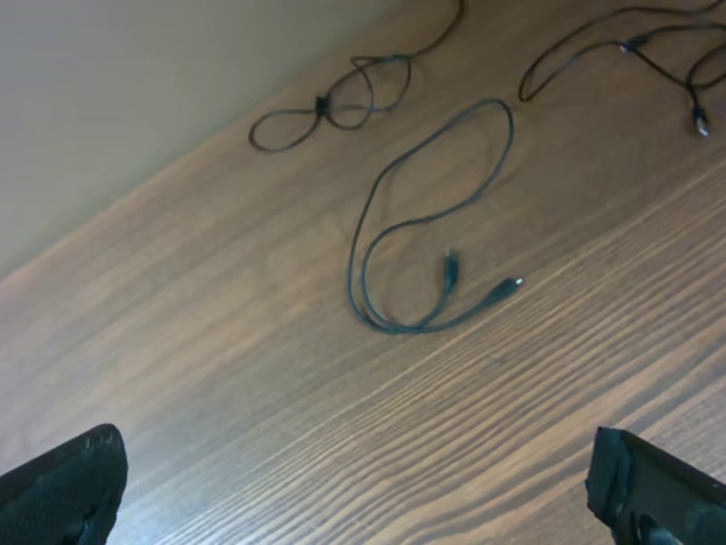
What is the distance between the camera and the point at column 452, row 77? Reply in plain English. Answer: The point at column 452, row 77 lies at roughly 62.1 cm from the camera.
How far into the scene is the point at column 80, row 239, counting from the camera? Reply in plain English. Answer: Along the camera's viewing axis, the point at column 80, row 239 is 73.3 cm out.
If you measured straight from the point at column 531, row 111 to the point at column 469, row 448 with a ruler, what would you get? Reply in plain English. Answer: The 3D distance between the point at column 531, row 111 and the point at column 469, row 448 comes to 37.1 cm.
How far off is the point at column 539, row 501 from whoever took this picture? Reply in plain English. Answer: Relative to the camera, the point at column 539, row 501 sits at a depth of 35.2 cm.
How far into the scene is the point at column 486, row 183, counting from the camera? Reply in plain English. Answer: The point at column 486, row 183 appears at a camera distance of 51.4 cm.
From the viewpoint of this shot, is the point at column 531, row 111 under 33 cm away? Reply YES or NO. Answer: NO
